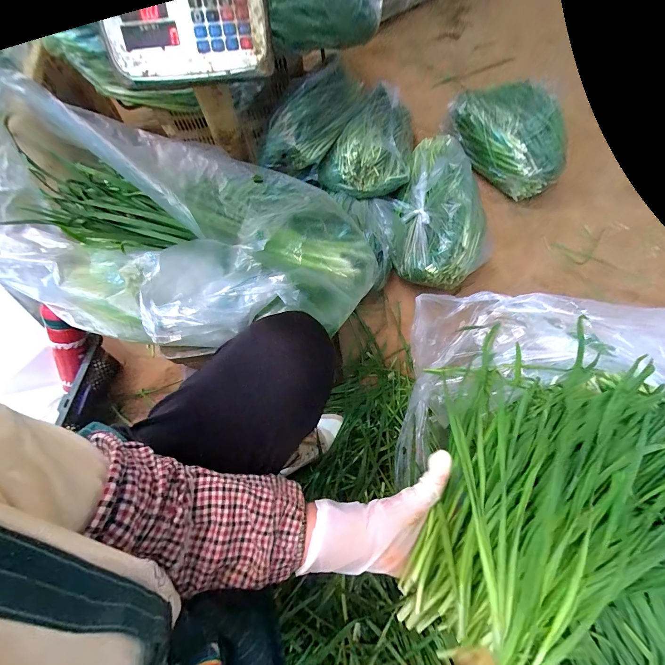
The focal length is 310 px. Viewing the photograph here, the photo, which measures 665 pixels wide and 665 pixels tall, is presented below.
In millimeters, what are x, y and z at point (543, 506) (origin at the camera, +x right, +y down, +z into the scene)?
(208, 172, 306)

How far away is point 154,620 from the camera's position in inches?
7.95

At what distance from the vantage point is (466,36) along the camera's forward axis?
4.596 feet

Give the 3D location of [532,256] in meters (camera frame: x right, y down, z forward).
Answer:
(0.554, -0.210, 0.857)

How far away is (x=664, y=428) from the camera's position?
363 mm

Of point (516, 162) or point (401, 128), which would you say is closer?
point (516, 162)

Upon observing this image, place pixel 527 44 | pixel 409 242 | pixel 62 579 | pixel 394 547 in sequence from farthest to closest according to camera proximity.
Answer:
pixel 527 44 > pixel 409 242 > pixel 394 547 > pixel 62 579

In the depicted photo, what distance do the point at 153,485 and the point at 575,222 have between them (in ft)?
3.832

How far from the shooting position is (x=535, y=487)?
1.050 ft

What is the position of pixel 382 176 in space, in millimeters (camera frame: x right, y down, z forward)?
(147, -457, 908)

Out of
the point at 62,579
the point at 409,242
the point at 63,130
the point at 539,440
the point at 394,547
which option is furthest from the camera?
the point at 409,242

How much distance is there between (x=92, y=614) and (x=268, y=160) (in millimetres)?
968

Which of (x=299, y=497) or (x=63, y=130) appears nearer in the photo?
(x=299, y=497)

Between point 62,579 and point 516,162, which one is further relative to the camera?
point 516,162

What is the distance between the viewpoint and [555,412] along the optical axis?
373 mm

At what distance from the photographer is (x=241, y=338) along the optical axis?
31.4 centimetres

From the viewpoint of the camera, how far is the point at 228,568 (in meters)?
0.273

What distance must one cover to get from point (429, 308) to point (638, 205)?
0.841m

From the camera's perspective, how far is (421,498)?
30.9 centimetres

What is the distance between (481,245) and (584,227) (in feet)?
1.201

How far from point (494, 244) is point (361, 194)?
390 mm

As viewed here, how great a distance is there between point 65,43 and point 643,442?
4.025 ft

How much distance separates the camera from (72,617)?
165 millimetres
